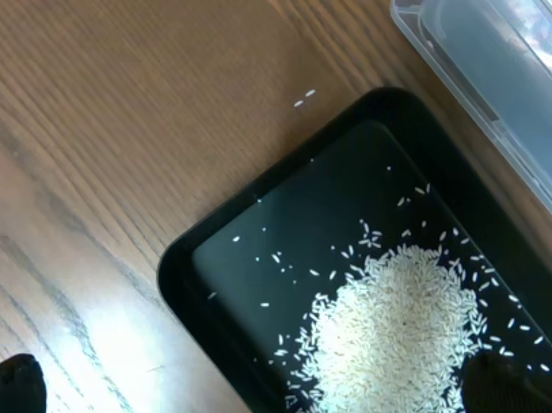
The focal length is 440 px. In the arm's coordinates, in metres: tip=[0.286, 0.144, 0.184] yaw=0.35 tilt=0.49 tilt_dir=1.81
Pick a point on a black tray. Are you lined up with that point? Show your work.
Black tray: pixel (380, 152)
Where the gripper would land: (230, 282)
Error right in the image ≈ 0.098 m
Error up in the image ≈ 0.085 m
Image right, in the arm's axes = (cos(yaw), sin(yaw)) = (cos(0.35), sin(0.35)) = (0.939, 0.343)
Image up, in the arm's axes = (-sin(yaw), cos(yaw)) = (-0.343, 0.939)
Move = error right × image right + error up × image up = 0.098 × (0.939, 0.343) + 0.085 × (-0.343, 0.939) = (0.063, 0.113) m
Target = tip + move = (0.286, 0.144) + (0.063, 0.113) = (0.349, 0.257) m
Distance to move = √(0.063² + 0.113²) = 0.129 m
Lined up (within 0.02 m)? 0.129 ≥ 0.02, so no
